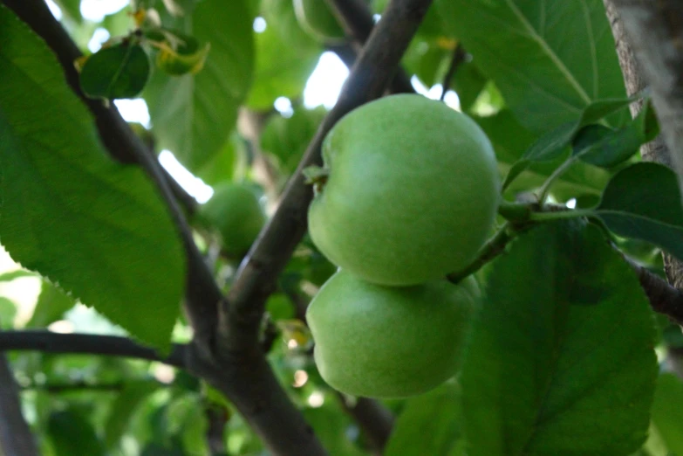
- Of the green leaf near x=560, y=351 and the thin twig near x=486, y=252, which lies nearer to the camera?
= green leaf
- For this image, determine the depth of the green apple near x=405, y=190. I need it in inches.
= 11.3
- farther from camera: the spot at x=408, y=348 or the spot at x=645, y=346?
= spot at x=408, y=348
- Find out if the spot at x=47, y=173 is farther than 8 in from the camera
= Yes.
